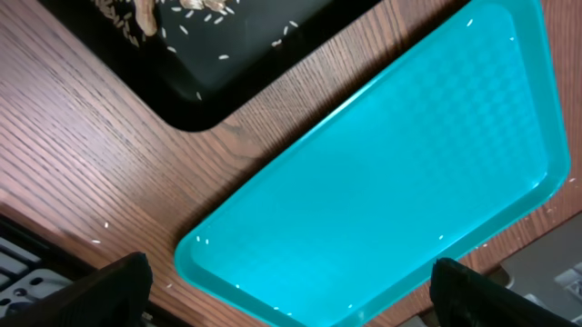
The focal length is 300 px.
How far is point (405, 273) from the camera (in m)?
0.412
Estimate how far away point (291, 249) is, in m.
0.338
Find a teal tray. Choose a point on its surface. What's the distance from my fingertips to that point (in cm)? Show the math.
Where the fingertips would meet: at (289, 268), depth ≈ 9.5 cm
Teal tray: at (431, 162), depth ≈ 32.1 cm
Ahead = object depth − fingertip depth = 32.1 − 9.5 = 22.6 cm
Right of the fingertips ≈ 15.3 cm
Down from the fingertips ≈ -3.6 cm
Straight-line distance = √(ahead² + right² + down²) = √(22.6² + 15.3² + (-3.6)²) = 27.5 cm
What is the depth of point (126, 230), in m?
0.279
